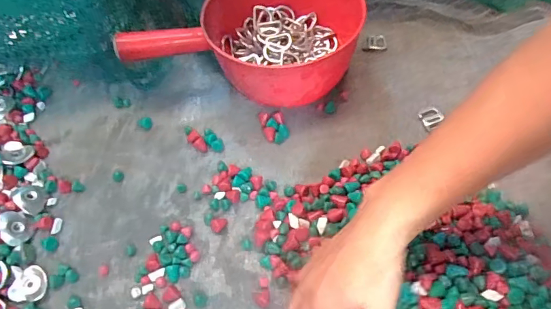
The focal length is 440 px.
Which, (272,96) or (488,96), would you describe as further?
(272,96)

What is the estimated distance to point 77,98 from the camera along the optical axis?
1.837 ft

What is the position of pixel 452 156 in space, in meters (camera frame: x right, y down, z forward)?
(0.117, 0.001, 0.296)

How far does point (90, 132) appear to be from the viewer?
537 mm

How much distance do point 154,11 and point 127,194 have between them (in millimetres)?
238

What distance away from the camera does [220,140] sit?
51.3cm

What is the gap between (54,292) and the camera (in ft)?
1.393

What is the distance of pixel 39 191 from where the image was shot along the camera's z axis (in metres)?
0.479

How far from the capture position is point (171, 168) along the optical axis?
0.502m

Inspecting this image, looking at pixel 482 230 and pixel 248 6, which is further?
pixel 248 6

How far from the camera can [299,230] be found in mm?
426

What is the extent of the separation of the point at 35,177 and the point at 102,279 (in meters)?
0.152

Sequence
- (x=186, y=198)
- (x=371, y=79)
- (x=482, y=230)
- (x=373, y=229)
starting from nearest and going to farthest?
(x=373, y=229) < (x=482, y=230) < (x=186, y=198) < (x=371, y=79)

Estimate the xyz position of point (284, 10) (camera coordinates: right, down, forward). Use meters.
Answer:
(0.011, -0.192, 0.594)

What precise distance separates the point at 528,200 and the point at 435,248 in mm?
128

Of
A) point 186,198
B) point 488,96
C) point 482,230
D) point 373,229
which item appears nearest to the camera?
point 488,96

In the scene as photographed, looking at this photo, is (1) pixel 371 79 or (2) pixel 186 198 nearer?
(2) pixel 186 198

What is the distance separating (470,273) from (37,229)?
1.385 feet

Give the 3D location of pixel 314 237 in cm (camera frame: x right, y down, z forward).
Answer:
(3.8, 8.0, 42.8)

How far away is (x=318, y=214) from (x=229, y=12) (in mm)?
300

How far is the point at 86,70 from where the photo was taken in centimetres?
55.7

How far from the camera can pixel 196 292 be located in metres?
0.428

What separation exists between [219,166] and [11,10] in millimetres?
304
